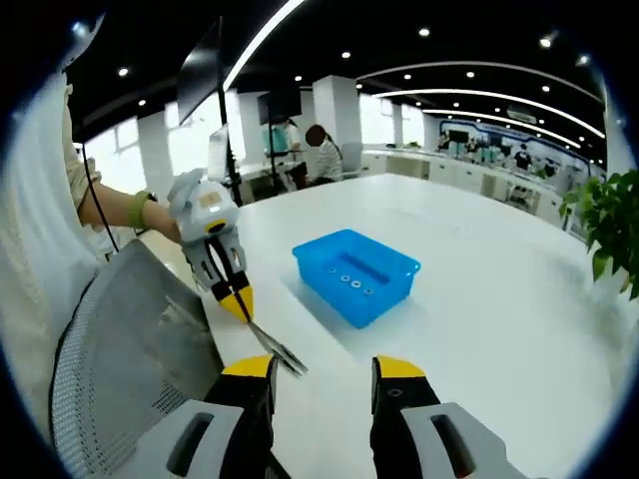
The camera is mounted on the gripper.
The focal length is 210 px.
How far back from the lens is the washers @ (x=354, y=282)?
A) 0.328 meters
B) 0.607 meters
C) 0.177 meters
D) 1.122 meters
A

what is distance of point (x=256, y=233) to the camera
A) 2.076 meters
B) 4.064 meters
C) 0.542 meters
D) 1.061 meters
C

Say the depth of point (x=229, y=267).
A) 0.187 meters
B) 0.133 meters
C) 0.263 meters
C

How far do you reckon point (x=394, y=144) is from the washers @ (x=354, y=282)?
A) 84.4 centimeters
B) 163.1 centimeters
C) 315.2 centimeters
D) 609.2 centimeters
D

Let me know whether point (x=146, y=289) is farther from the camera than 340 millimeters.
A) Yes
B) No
B

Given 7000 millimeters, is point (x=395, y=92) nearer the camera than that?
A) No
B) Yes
B

